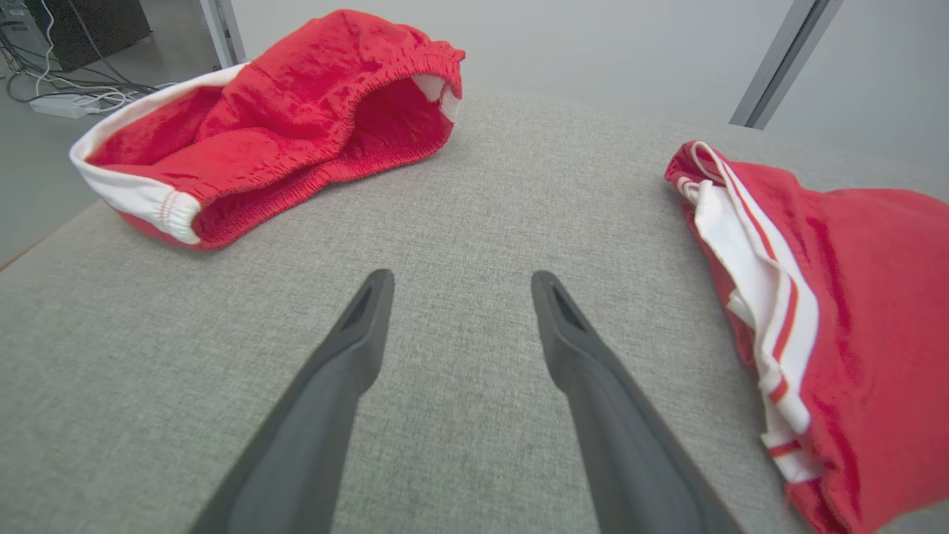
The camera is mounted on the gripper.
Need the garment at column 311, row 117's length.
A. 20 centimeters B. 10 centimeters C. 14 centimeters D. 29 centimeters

A

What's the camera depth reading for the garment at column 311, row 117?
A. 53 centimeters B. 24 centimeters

B

